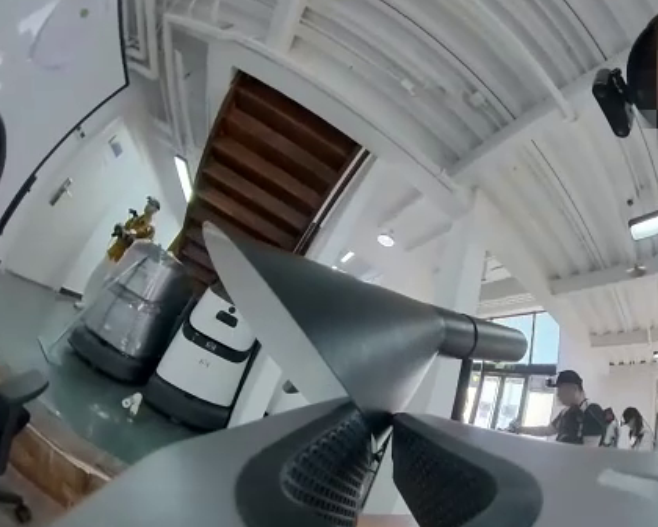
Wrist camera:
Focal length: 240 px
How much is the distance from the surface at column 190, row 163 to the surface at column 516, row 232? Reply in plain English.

The distance separating the surface at column 190, row 163 and the surface at column 516, row 232 is roughly 4.22 metres.

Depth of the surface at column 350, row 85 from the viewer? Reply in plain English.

The surface at column 350, row 85 lies at roughly 1.57 metres from the camera.

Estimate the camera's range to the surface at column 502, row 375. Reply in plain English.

The distance from the camera to the surface at column 502, row 375 is 5.44 metres.

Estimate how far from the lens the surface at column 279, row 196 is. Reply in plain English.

From the look of it, the surface at column 279, row 196 is 2.40 metres from the camera.

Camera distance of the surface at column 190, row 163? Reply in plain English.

Seen from the camera, the surface at column 190, row 163 lies at a depth of 3.19 metres.

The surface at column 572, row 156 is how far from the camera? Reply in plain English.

The depth at the surface at column 572, row 156 is 1.10 metres.

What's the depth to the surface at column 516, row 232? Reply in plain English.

Seen from the camera, the surface at column 516, row 232 lies at a depth of 1.94 metres.

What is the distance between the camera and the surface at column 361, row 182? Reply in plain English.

The camera is separated from the surface at column 361, row 182 by 1.72 metres.

